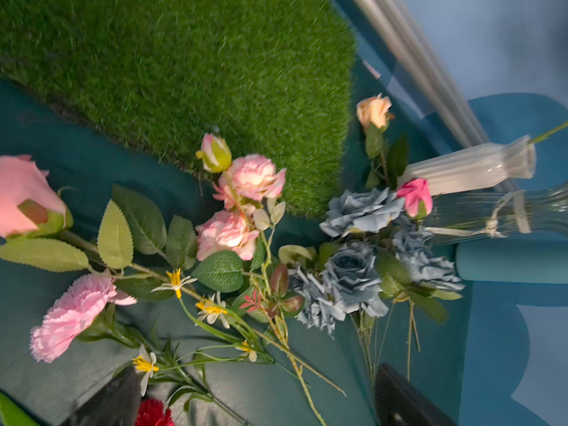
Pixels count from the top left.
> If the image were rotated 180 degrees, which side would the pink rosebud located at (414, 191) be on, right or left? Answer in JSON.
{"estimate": "left"}
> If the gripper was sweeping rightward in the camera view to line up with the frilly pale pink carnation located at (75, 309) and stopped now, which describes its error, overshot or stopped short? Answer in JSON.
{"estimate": "overshot"}
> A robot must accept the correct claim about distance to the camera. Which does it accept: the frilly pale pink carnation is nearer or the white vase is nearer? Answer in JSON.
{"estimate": "the frilly pale pink carnation is nearer"}
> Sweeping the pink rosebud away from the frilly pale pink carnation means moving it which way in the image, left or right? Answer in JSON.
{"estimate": "right"}
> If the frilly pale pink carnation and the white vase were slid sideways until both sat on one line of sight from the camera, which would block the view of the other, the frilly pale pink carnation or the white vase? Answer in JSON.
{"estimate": "the frilly pale pink carnation"}
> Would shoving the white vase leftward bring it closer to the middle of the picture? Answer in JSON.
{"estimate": "yes"}
